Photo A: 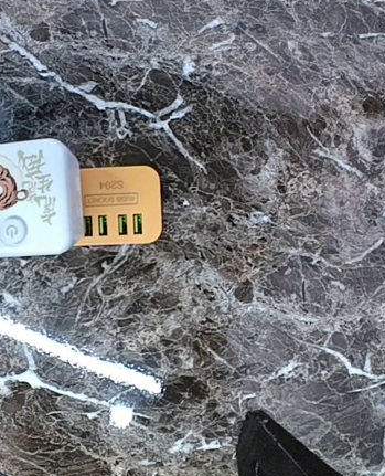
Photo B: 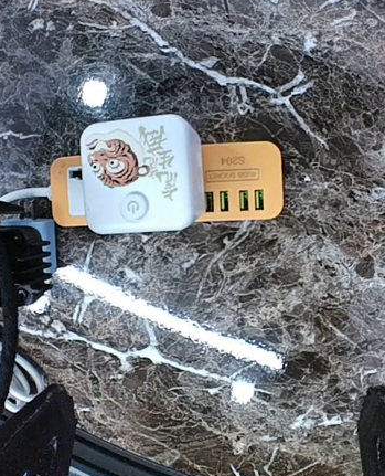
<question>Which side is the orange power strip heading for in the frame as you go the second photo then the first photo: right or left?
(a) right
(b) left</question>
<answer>b</answer>
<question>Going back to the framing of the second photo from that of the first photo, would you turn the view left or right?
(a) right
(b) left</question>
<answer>b</answer>
